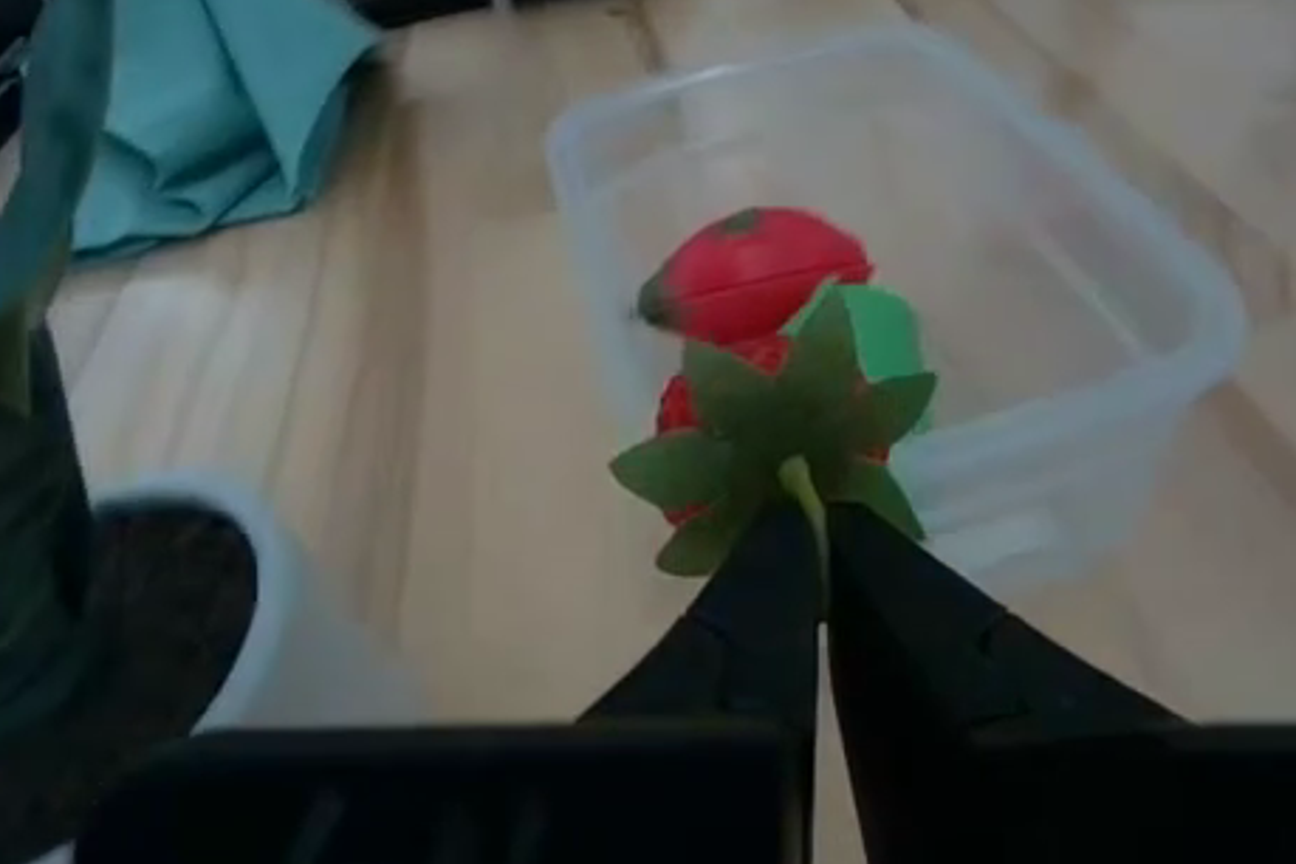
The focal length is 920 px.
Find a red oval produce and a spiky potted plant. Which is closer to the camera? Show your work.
Red oval produce: at (746, 269), depth ≈ 27.3 cm
Spiky potted plant: at (63, 628), depth ≈ 15.9 cm
Compare the depths: 15.9 < 27.3
Closer to the camera: spiky potted plant
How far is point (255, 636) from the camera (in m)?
0.169
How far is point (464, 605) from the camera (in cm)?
25.6
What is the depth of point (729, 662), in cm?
6.7
